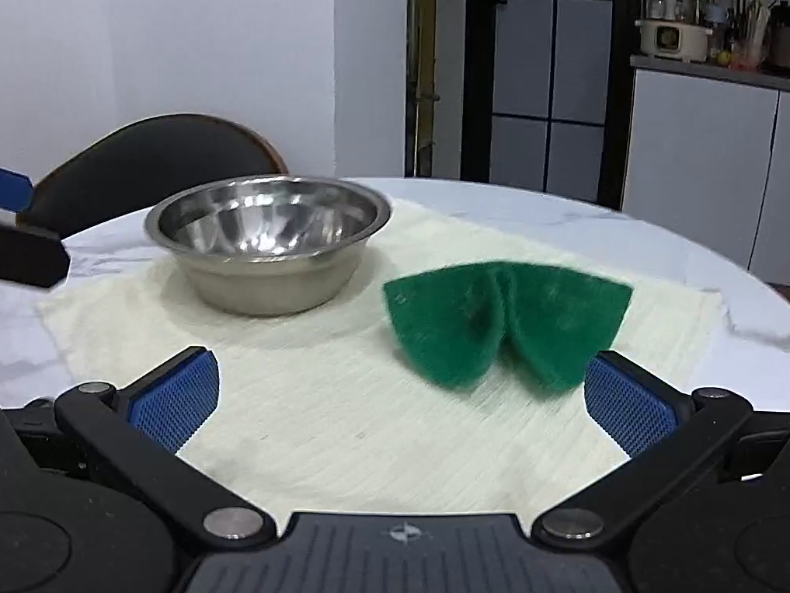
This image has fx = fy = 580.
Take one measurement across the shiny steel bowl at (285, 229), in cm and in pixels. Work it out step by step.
True size ~ 10.9 cm
Edges: (169, 250), (365, 241)
Size in pixels = sqrt((365 - 169)**2 + (250 - 241)**2) = 196 px
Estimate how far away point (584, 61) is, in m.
2.309
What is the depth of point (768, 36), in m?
1.758
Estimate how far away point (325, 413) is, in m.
0.258
